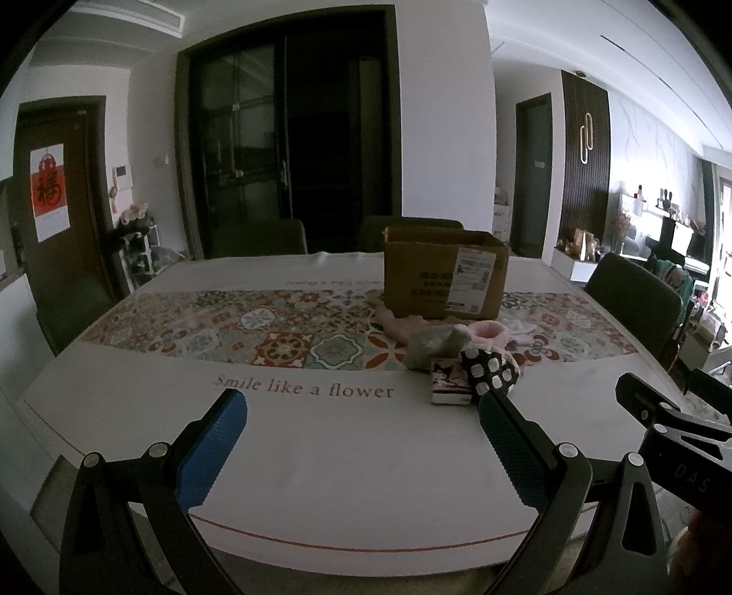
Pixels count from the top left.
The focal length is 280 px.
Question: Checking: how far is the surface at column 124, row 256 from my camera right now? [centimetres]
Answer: 159.8 cm

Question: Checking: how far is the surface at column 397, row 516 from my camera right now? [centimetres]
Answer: 22.1 cm

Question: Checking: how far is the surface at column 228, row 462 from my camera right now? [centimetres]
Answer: 27.2 cm

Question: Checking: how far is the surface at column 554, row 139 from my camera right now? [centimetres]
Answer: 198.8 cm

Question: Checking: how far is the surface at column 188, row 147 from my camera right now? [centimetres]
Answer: 149.9 cm

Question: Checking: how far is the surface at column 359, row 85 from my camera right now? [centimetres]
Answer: 138.5 cm

